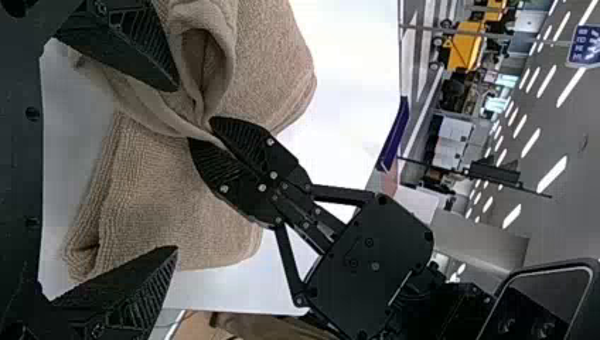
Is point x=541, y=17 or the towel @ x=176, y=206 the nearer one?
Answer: The towel @ x=176, y=206 is closer to the camera.
